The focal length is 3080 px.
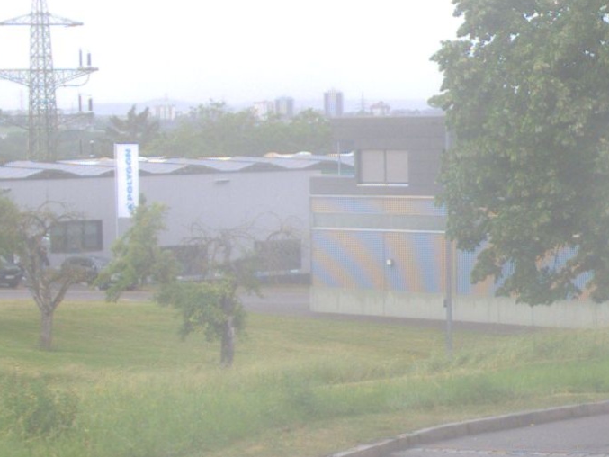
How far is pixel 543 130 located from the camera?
47.7 meters

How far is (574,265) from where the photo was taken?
47.9 meters

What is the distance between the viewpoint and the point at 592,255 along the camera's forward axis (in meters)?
47.3

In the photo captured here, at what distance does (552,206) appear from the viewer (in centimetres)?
4789

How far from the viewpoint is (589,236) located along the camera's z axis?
4712 centimetres

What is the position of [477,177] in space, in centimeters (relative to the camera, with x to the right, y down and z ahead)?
(283, -83, 5058)

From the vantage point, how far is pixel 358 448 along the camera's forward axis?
84.4ft

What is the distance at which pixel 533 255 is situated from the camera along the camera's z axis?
47.4 metres

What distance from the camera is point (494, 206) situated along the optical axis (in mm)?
49059

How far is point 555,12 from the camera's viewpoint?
1992 inches
